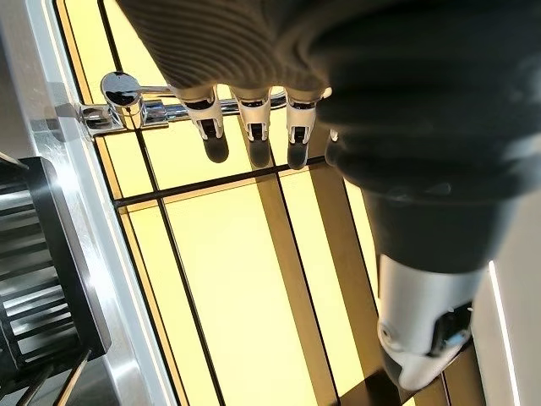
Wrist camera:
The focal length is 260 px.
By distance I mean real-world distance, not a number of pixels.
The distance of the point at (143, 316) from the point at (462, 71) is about 427 mm.
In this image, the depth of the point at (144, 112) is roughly 412 mm.
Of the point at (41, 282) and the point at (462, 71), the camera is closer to the point at (462, 71).
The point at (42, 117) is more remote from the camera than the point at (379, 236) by 272 mm.
